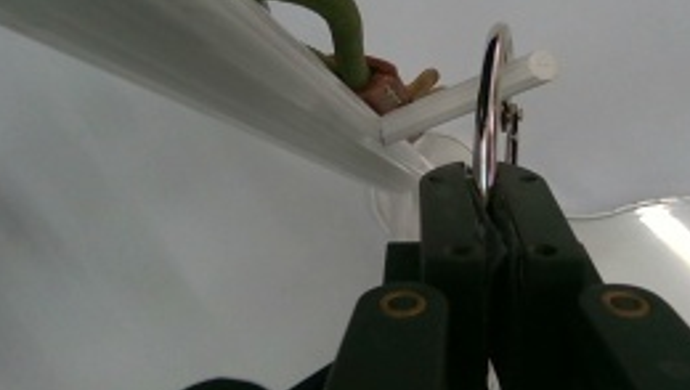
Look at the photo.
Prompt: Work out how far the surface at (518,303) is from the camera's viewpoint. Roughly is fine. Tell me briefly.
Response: The surface at (518,303) appears at a camera distance of 8 centimeters.

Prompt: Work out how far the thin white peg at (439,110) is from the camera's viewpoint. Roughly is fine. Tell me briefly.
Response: The thin white peg at (439,110) appears at a camera distance of 12 centimeters.

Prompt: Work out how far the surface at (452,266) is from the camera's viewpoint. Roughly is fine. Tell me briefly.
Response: The surface at (452,266) appears at a camera distance of 8 centimeters.

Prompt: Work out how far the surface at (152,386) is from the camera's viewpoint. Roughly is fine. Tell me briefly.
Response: The surface at (152,386) appears at a camera distance of 33 centimeters.

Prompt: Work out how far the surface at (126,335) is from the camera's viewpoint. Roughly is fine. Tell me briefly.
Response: The surface at (126,335) appears at a camera distance of 34 centimeters.

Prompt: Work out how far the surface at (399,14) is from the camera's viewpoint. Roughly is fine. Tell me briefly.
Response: The surface at (399,14) appears at a camera distance of 30 centimeters.

